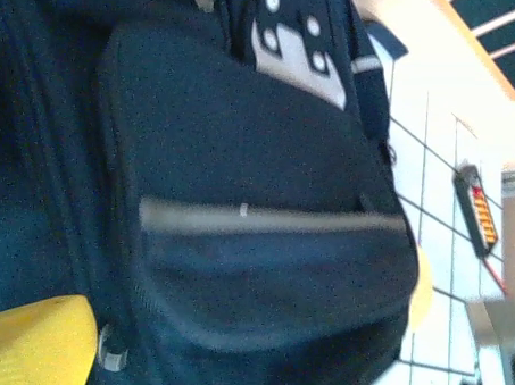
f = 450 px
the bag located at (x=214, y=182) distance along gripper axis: 116 millimetres.
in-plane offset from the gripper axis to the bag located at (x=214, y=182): 47 millimetres to the left, then 33 millimetres down.
